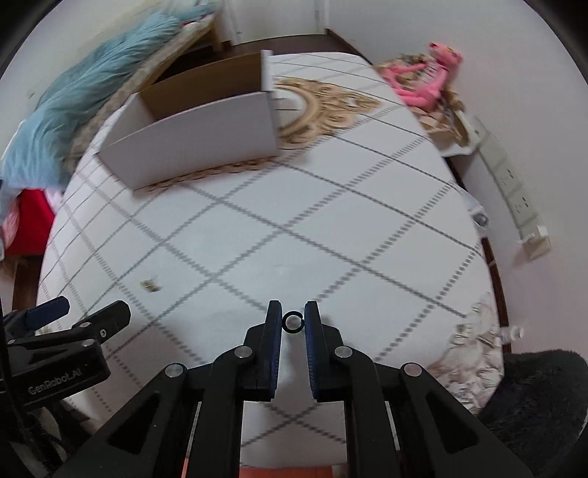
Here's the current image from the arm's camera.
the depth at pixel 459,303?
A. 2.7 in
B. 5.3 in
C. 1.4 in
B
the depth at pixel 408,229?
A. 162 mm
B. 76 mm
A
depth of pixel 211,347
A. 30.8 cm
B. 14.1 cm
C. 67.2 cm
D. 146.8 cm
B
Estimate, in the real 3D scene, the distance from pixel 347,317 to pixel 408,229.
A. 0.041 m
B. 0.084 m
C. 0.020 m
B
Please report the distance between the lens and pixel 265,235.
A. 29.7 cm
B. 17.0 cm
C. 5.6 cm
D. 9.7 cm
B
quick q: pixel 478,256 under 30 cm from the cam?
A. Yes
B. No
A
